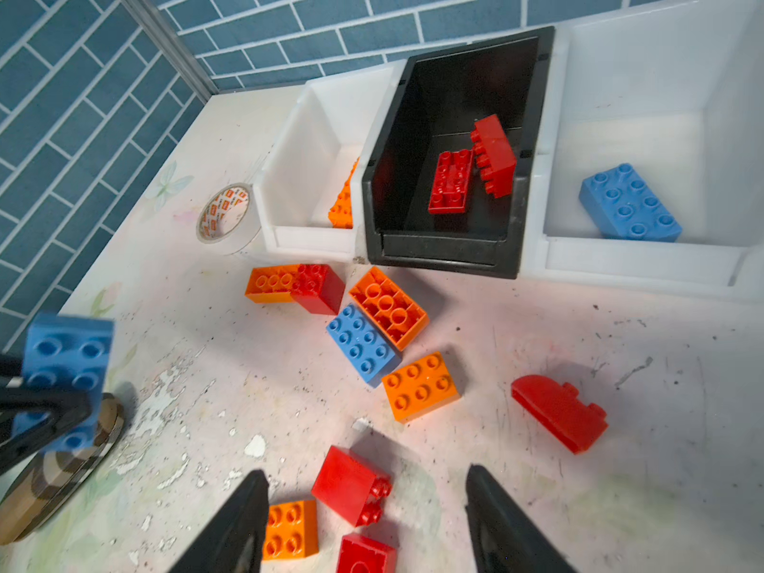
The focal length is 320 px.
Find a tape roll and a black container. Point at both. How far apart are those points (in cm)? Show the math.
Tape roll: at (227, 223), depth ≈ 43.5 cm
Black container: at (463, 84), depth ≈ 29.9 cm
Offset in the image plane ≈ 28.9 cm
Depth offset = 43.5 - 29.9 = 13.6 cm
Straight-line distance = sqrt(offset in the image plane^2 + depth offset^2) = sqrt(28.9^2 + 13.6^2) = 31.9 cm
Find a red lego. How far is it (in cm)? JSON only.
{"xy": [571, 420], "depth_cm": 18.2}
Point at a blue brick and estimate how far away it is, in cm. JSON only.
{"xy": [628, 213], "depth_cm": 22.4}
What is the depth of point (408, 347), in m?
0.271
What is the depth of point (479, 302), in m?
0.263
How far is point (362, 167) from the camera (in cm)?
26.6
